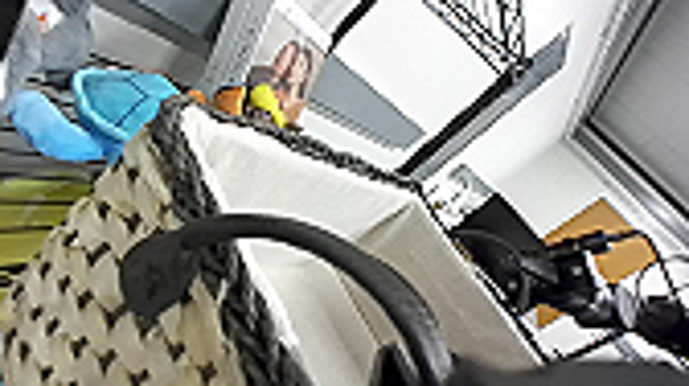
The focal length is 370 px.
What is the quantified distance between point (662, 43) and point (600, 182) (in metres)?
1.702

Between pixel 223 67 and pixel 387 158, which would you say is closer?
pixel 223 67

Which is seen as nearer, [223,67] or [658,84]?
[223,67]

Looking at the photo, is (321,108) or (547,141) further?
(547,141)

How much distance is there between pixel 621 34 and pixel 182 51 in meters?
2.205

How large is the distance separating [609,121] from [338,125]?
3523 mm

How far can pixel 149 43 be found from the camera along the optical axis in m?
0.556

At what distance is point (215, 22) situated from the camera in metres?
0.576

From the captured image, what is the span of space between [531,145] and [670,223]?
1.563 meters

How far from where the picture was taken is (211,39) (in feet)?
1.952

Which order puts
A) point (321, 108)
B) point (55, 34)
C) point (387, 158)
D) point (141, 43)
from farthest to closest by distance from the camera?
1. point (387, 158)
2. point (321, 108)
3. point (141, 43)
4. point (55, 34)

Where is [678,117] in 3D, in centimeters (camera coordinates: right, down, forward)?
(234.4, -59.5, 252.2)

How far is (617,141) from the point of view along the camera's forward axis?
360.4 cm

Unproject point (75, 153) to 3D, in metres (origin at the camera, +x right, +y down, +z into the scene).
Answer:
(-0.257, -0.048, 0.355)

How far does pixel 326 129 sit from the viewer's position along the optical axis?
3.593 feet

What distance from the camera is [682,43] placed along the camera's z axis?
2.038m

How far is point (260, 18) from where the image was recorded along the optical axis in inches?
20.30

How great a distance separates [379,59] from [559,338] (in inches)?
140.01

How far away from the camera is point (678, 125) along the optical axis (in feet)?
8.498

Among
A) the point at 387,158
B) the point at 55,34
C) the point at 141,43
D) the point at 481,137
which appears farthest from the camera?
the point at 481,137

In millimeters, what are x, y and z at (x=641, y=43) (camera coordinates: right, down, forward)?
(1914, -1014, 2310)

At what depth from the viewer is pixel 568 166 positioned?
3.646 metres

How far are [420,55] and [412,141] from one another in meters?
0.458
